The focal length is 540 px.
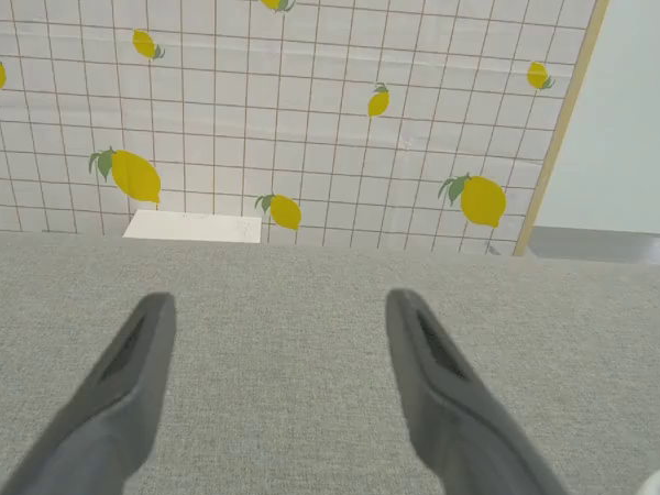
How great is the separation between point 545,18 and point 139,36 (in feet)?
1.944

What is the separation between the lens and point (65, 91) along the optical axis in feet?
2.629

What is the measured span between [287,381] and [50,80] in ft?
2.431

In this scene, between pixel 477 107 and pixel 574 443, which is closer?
pixel 574 443

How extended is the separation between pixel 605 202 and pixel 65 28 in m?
1.070

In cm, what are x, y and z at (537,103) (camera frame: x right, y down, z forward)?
(31.8, -22.3, 88.5)

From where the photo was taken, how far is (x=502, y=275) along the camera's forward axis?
41.5cm

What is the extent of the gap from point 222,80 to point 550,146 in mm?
536

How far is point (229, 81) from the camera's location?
821 mm

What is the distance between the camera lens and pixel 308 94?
842 millimetres

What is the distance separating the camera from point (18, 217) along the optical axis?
0.889m

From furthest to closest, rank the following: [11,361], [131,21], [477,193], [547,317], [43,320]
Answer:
[477,193] → [131,21] → [547,317] → [43,320] → [11,361]

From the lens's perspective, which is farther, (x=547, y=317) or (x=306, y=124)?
(x=306, y=124)

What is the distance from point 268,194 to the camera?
36.21 inches

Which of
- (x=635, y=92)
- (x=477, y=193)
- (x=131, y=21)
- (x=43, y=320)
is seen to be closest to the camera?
(x=43, y=320)

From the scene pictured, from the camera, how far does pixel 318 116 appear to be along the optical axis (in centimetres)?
86.0

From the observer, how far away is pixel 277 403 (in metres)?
0.257

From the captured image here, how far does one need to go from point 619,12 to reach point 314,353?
0.983 metres

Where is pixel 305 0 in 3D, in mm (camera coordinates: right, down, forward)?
(-38, -353, 778)

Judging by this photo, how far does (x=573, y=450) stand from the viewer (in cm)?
25.7

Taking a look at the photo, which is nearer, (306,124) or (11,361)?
(11,361)

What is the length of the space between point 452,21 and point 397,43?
8.2cm

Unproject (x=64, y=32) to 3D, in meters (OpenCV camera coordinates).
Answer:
(-0.394, -0.322, 0.760)
